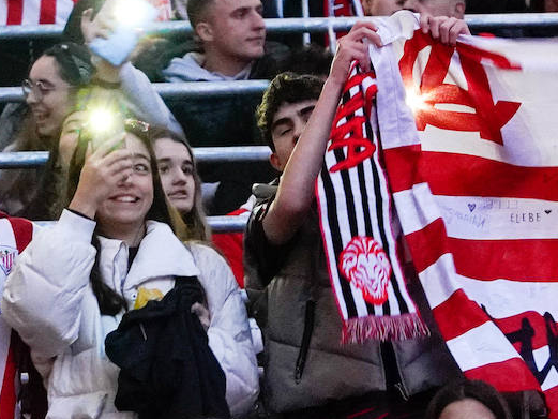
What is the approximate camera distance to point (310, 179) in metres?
12.8

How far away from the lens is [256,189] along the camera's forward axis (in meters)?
13.6

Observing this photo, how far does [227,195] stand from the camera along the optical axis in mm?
15900

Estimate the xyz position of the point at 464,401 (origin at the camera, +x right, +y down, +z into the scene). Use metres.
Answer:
(0.45, 0.46, 12.07)

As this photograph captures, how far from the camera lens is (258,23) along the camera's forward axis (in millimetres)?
16433

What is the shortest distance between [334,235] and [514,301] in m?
0.64

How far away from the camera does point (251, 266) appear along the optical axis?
1329cm

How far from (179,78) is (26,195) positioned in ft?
3.72

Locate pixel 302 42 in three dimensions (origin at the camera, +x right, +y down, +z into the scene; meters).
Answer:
(0.09, -0.62, 18.49)

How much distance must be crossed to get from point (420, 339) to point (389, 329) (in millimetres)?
363

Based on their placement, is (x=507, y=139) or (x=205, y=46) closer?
(x=507, y=139)

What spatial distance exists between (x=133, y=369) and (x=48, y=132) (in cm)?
349

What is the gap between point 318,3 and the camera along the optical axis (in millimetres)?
18942

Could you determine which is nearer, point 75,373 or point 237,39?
point 75,373

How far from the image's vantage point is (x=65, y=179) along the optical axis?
1416cm

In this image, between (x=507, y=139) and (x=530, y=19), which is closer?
(x=507, y=139)

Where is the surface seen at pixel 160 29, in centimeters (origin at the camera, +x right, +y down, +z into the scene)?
(-41, -62, 1728)

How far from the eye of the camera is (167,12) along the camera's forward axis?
18235 millimetres

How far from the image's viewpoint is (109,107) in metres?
14.5

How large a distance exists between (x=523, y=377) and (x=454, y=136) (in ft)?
3.40

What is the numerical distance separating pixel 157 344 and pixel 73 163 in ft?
4.20
